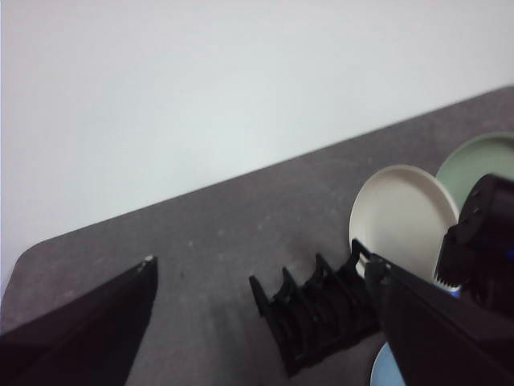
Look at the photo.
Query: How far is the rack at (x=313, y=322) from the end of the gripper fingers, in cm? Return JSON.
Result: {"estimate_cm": 41.6}
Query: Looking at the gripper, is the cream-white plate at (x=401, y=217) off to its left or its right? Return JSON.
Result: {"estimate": "right"}
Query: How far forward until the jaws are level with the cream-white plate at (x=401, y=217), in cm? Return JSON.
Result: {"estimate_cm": 36.2}
